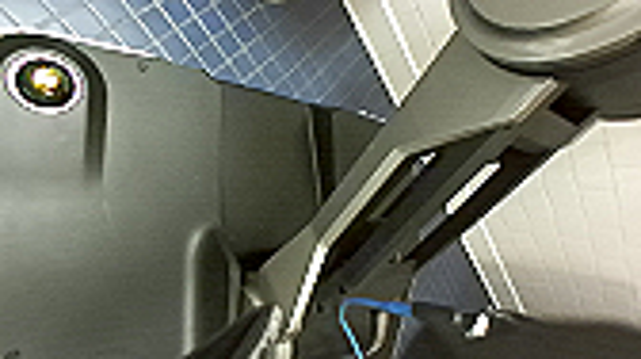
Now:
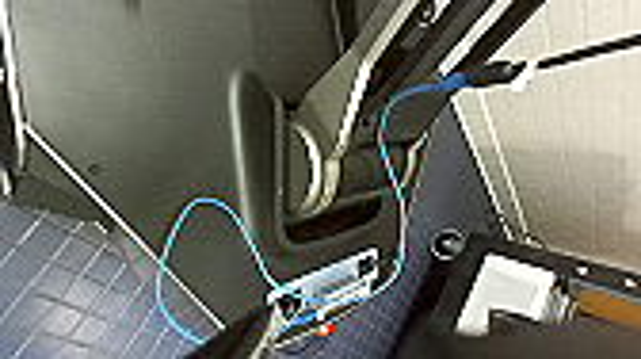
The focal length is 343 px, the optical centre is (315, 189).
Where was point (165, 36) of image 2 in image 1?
[124, 202]
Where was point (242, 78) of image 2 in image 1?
[203, 235]
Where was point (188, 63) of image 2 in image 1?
[145, 226]
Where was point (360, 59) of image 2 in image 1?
[312, 242]
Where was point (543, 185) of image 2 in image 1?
[553, 305]
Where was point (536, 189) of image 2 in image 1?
[543, 306]
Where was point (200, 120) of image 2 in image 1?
[148, 284]
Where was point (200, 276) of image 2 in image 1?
out of view
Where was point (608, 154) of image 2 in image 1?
[617, 282]
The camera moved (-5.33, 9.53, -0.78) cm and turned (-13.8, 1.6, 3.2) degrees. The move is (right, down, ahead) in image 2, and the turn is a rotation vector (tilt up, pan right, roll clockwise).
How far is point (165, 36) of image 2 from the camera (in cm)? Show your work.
Match in image 1: (124, 202)
Lens distortion: small
With the camera's turn undone = (124, 202) rotated by (13.8, -1.6, -3.2) degrees = (107, 129)
Parallax in y = 129 - 36 = 93 px
Pixels from centre = 129 - 189 = -60 px
Depth = (focal length * move down - pixels from centre * move ahead) / parallax = (343 * 9.53 - (-60) * (-0.78)) / 93 = (3268.79 - 46.8) / 93 = 3221.99 / 93 = 34.6 cm
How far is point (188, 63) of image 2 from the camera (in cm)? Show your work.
Match in image 1: (145, 226)
Lens distortion: small
With the camera's turn undone = (145, 226) rotated by (13.8, -1.6, -3.2) degrees = (133, 153)
Parallax in y = 153 - 63 = 90 px
Pixels from centre = 153 - 189 = -36 px
Depth = (focal length * move down - pixels from centre * move ahead) / parallax = (343 * 9.53 - (-36) * (-0.78)) / 90 = (3268.79 - 28.08) / 90 = 3240.71 / 90 = 36.0 cm
